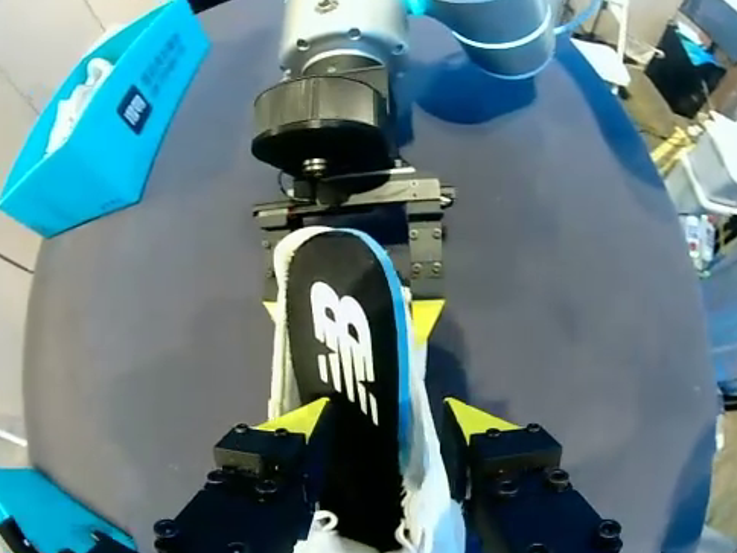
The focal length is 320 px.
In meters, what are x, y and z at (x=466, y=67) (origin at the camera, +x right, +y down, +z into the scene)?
(0.119, -0.264, 0.330)

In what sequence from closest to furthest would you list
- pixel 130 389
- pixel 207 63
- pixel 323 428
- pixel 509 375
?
pixel 323 428 < pixel 509 375 < pixel 130 389 < pixel 207 63

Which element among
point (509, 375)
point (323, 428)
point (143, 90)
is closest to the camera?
point (323, 428)

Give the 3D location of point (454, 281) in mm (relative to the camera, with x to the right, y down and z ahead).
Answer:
(67, 4, 246)

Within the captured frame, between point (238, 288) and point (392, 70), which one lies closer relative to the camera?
point (392, 70)

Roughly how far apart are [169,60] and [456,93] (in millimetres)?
426

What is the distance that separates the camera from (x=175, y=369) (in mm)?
251

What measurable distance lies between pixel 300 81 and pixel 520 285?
212mm

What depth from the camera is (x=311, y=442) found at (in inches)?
3.61

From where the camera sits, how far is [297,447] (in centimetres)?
8.3

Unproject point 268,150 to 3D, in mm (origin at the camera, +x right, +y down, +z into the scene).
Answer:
(-48, -59, 139)

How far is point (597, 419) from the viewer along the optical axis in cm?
19.1

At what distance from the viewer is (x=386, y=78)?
0.161m

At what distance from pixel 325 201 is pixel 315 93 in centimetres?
7.6

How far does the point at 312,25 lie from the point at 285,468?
0.742ft

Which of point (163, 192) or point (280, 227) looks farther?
point (163, 192)

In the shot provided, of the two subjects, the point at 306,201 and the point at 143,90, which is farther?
the point at 143,90

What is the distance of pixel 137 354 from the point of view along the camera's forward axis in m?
0.261

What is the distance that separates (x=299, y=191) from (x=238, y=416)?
0.601ft

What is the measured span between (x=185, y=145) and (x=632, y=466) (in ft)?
1.964

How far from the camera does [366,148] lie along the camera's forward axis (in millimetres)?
150

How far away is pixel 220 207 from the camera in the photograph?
0.300 m

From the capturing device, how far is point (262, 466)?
0.241ft
